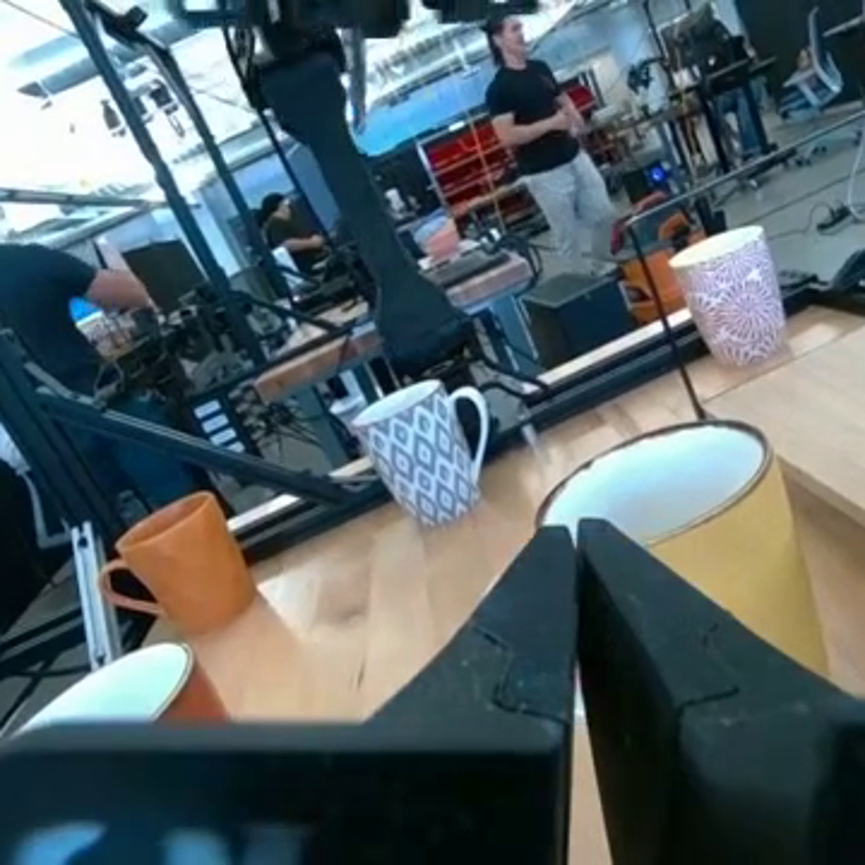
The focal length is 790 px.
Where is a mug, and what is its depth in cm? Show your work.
Location: (407, 428)
Opposite edges: (405, 388), (470, 506)
Size in the image = √((470 - 405)² + (506 - 388)²) = 135 px
Physical size ≈ 11.4 cm
Depth = focal length × physical size / size in the image = 790 × 11.4 / 135 = 66.7 cm
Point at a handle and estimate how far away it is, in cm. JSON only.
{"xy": [472, 395], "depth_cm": 68.1}
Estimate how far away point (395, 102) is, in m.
4.10
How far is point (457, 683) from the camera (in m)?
0.06
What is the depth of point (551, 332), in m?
2.66
